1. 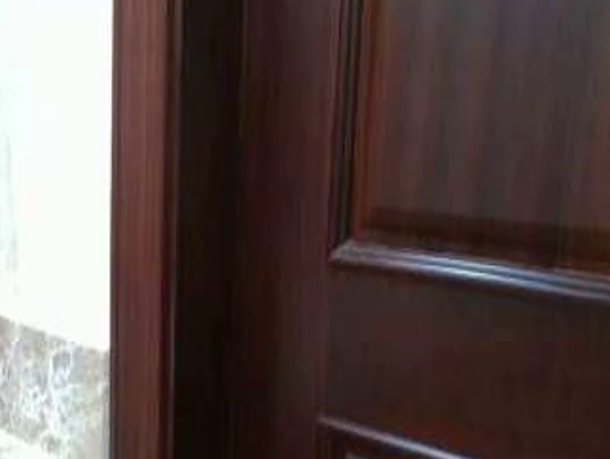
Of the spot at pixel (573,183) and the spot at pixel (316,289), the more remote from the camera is the spot at pixel (316,289).
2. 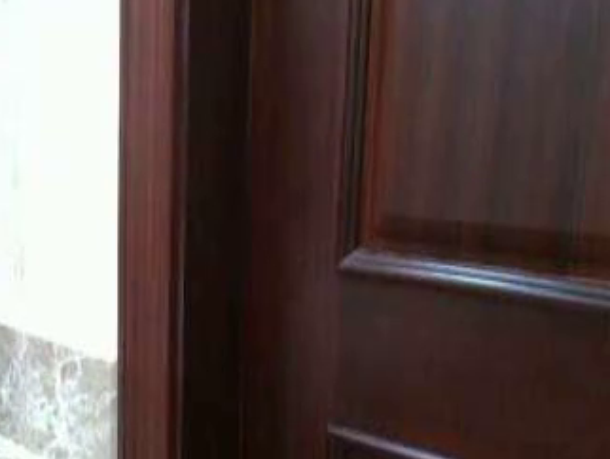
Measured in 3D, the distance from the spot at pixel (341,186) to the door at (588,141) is 0.22 m.
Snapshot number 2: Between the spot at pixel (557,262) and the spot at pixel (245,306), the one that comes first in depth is the spot at pixel (557,262).
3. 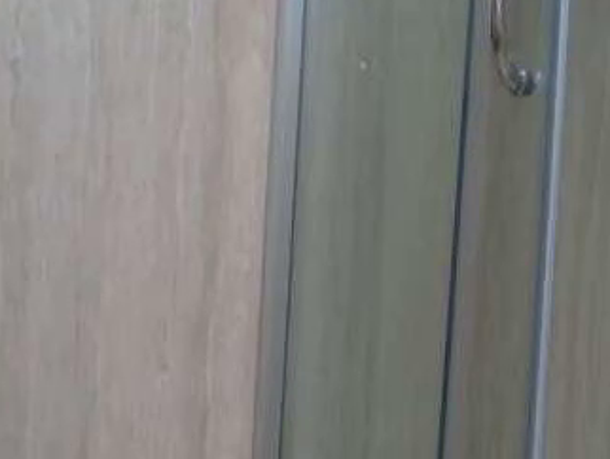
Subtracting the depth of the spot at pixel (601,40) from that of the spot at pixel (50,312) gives -0.46 m.
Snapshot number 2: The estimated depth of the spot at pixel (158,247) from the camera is 0.60 m.
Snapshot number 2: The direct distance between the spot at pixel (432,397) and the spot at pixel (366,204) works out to 0.15 m.
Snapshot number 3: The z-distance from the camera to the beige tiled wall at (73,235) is 0.80 m.
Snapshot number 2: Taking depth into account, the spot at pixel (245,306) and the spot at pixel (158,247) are 0.12 m apart.
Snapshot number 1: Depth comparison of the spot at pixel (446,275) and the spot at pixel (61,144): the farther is the spot at pixel (61,144).
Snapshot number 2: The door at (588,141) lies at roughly 0.51 m from the camera.
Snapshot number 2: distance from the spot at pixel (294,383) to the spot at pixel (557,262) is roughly 0.28 m
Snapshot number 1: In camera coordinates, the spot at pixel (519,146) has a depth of 0.54 m.
